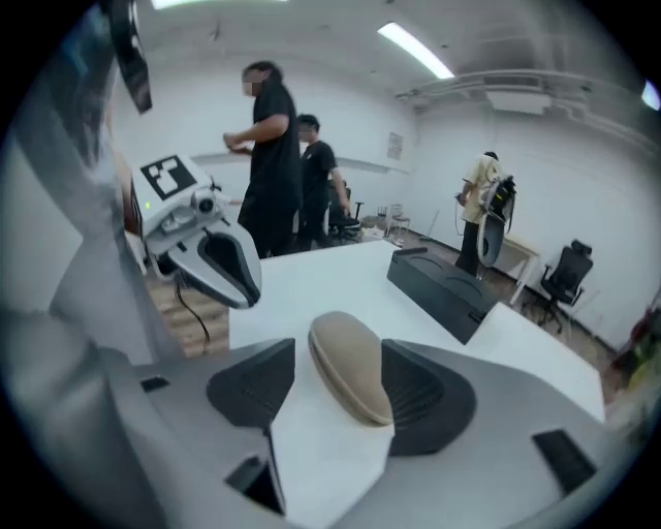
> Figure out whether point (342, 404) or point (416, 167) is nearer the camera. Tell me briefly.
Comparing point (416, 167) and point (342, 404), the smaller distance from the camera belongs to point (342, 404).
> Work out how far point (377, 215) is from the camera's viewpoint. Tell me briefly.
The distance between the lens and point (377, 215) is 342.1 centimeters.
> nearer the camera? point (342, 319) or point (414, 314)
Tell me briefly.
Of point (342, 319) and point (414, 314), the shallower in depth is point (342, 319).
